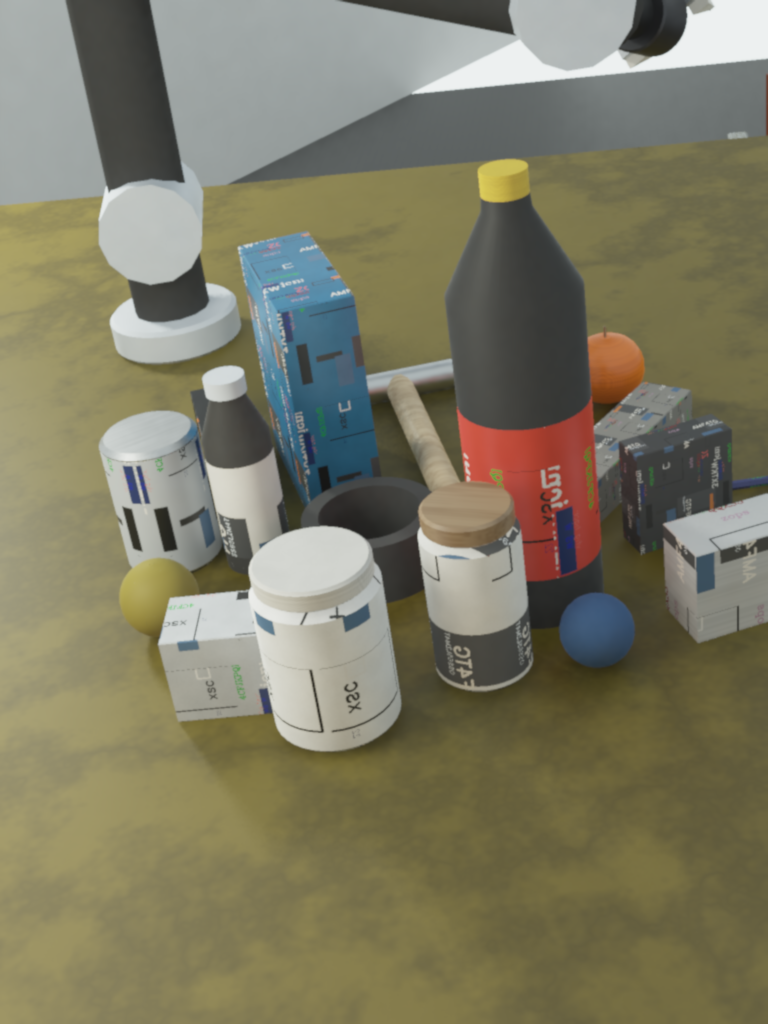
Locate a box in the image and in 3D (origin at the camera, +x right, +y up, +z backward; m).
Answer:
[310, 364], at (-0.054, 0.109, -1.084)

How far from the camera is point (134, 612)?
3.369ft

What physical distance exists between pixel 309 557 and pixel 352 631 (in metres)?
0.053

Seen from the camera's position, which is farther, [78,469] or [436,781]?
[78,469]

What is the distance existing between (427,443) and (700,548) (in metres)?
0.319

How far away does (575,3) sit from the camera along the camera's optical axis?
119.3 centimetres

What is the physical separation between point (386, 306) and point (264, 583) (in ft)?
2.288

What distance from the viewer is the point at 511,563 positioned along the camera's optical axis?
0.909m

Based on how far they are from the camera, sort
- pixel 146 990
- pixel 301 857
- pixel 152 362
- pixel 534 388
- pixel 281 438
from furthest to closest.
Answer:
pixel 152 362, pixel 281 438, pixel 534 388, pixel 301 857, pixel 146 990

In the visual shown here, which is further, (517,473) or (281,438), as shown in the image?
(281,438)

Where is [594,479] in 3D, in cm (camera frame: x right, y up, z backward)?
(14.0, 2.2, -97.7)

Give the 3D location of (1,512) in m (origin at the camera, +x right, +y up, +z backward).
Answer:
(-0.325, 0.000, -1.248)

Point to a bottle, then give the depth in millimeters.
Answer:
[528, 388], 911 millimeters

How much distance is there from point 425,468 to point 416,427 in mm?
63

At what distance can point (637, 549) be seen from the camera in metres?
1.070

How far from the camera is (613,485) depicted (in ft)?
3.654

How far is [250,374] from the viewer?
4.657ft

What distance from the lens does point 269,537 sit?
109.9 centimetres

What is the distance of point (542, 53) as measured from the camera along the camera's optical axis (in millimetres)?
1210
